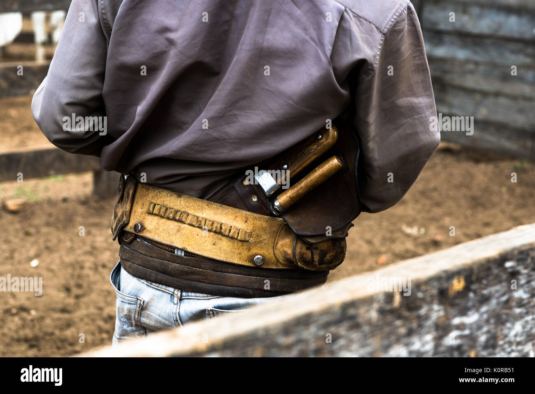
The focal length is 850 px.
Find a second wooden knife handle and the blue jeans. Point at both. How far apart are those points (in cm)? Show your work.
Second wooden knife handle: pixel (310, 182), depth ≈ 136.8 cm
Blue jeans: pixel (164, 306), depth ≈ 134.4 cm
Difference in the image plane ≈ 30.4 cm
Depth difference = 136.8 − 134.4 = 2.4 cm
Straight-line distance = √(difference in the image plane² + depth difference²) = √(30.4² + 2.4²) = 30.5 cm
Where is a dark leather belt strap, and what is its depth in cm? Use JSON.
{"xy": [212, 274], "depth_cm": 133.0}
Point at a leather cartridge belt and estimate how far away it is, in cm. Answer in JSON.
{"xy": [221, 230], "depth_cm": 133.7}
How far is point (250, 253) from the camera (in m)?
1.350
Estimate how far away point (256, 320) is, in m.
0.883
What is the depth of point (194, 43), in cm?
127.7
